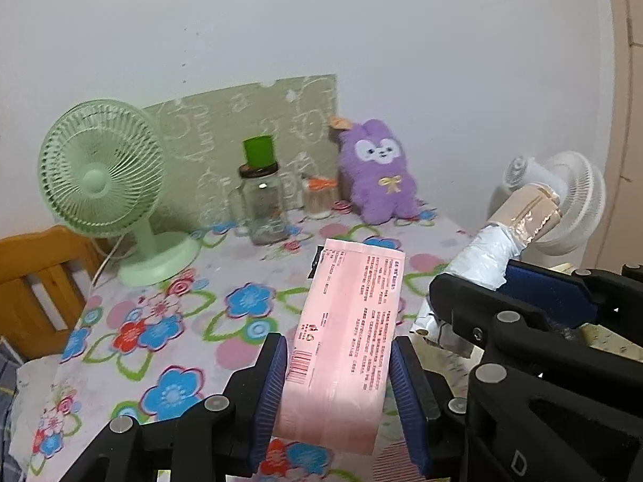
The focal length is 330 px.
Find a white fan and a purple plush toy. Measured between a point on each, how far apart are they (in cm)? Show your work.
White fan: at (568, 174), depth ≈ 66.0 cm
Purple plush toy: at (371, 160), depth ≈ 60.1 cm
Gap in the image plane ≈ 53.0 cm
Depth gap = 66.0 - 60.1 = 5.9 cm
Straight-line distance = sqrt(gap in the image plane^2 + depth gap^2) = sqrt(53.0^2 + 5.9^2) = 53.3 cm
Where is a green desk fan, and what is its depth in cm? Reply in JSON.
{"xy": [100, 162], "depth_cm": 34.6}
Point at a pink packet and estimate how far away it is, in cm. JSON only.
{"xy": [333, 396], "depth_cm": 10.9}
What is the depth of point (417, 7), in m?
0.549
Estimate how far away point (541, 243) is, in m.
0.718
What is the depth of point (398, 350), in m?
0.109
